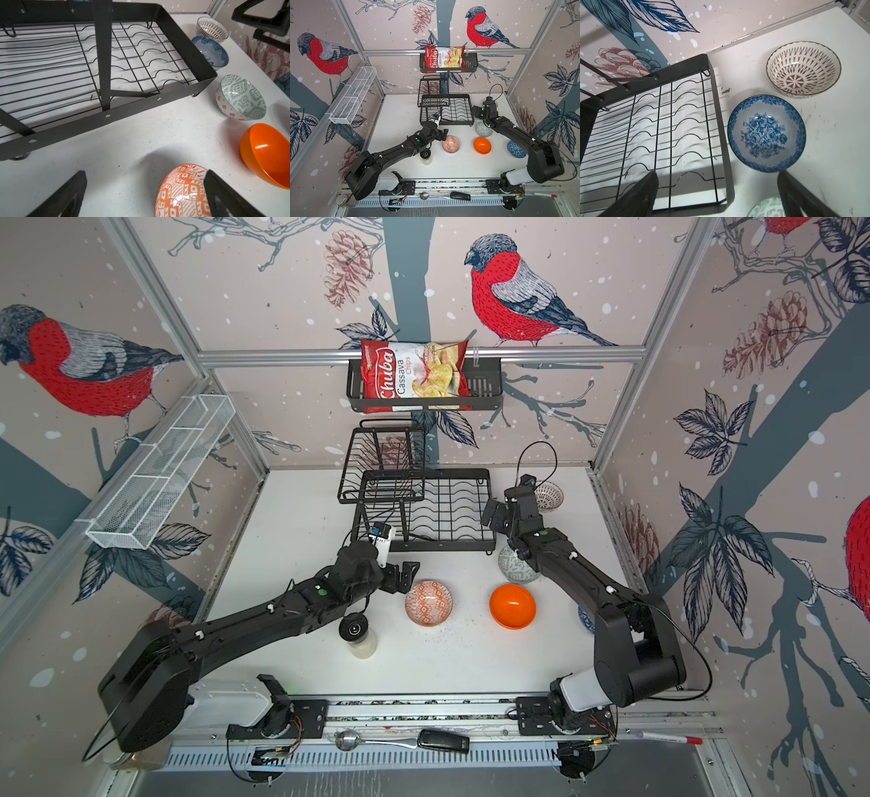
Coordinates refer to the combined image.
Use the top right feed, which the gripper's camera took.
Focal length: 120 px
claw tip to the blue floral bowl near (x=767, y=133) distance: 6.8in.
